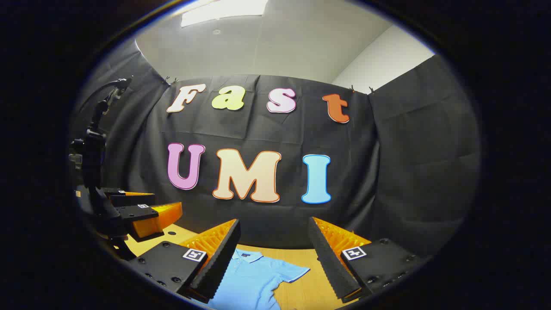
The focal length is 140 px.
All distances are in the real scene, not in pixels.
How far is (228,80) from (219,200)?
39.60 inches

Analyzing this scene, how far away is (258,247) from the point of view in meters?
0.63

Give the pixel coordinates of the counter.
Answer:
[301,288]

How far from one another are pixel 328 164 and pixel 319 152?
3.84 inches

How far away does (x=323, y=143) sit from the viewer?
0.82 m

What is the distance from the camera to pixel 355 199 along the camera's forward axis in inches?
27.97

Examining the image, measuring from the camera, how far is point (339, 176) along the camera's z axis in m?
0.74

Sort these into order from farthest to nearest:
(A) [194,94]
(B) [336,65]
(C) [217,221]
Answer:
(B) [336,65] → (A) [194,94] → (C) [217,221]

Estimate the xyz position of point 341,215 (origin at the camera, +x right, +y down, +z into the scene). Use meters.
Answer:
(0.381, 0.379, 0.681)

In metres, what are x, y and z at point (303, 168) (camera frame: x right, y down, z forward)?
(0.150, 0.063, 0.751)

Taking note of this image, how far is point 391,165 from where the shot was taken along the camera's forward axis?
0.67m

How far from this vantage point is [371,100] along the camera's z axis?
1.01 m

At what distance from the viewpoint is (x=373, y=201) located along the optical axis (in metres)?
0.70

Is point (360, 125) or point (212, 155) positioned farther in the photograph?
point (360, 125)

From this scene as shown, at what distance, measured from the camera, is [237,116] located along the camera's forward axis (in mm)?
808

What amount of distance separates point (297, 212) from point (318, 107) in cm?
81.6

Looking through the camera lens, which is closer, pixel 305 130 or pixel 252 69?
pixel 305 130

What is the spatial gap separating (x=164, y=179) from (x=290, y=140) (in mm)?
822
